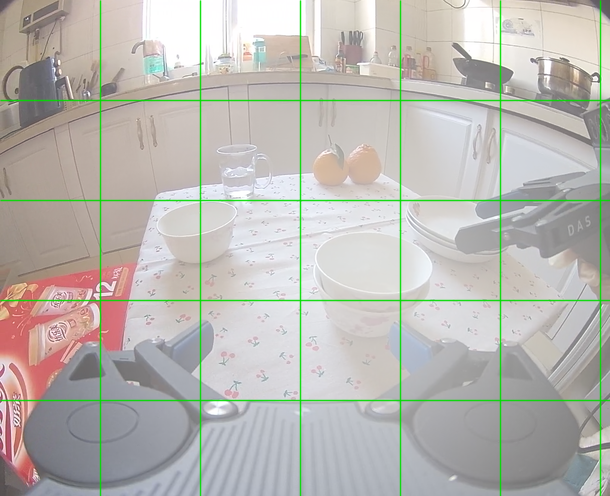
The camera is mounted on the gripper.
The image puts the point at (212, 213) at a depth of 402 mm.
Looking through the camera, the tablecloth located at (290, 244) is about 407 mm away.
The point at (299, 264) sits 368 mm from the camera.
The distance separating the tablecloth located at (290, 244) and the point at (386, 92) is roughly 1296 mm.
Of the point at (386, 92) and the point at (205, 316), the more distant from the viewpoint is the point at (386, 92).
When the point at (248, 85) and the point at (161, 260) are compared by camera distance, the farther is the point at (248, 85).
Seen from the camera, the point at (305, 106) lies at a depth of 1218 mm.
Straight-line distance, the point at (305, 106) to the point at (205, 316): 1195 mm.
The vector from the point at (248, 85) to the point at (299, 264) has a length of 1045 mm.
